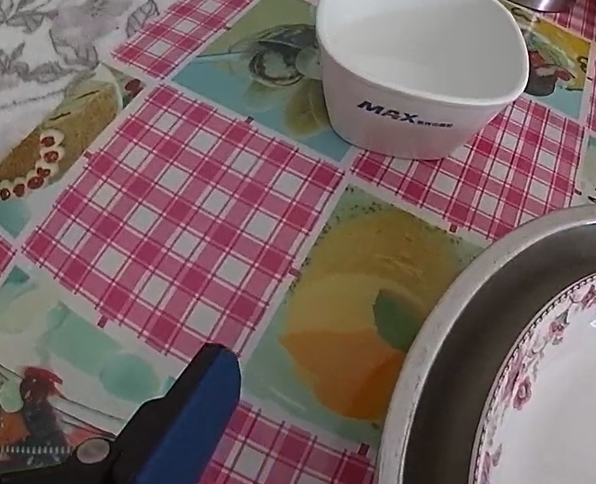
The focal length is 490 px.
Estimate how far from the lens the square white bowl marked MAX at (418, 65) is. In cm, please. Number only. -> 28.7
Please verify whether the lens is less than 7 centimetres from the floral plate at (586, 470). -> no
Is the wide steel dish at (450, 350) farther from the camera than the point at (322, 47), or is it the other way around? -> point at (322, 47)
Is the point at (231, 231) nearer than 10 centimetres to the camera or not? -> no
